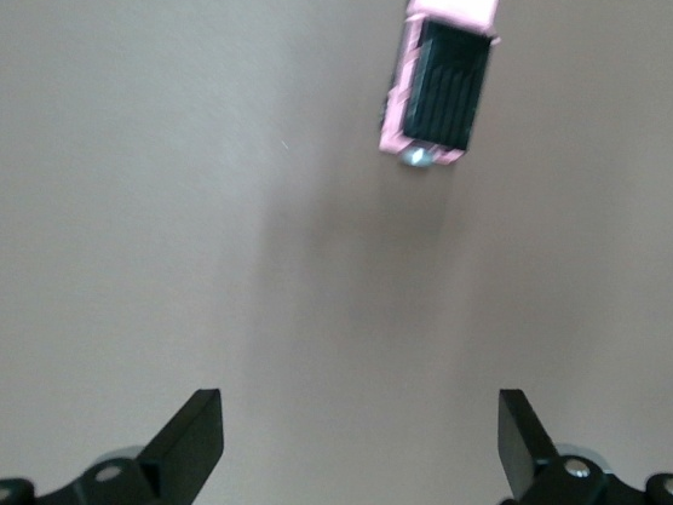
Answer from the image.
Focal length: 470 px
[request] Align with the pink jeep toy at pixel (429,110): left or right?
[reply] Right.
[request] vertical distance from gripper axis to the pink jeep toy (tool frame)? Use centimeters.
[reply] Up by 11.4 cm.
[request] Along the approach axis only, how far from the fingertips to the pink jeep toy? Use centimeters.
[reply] Approximately 11.2 cm.
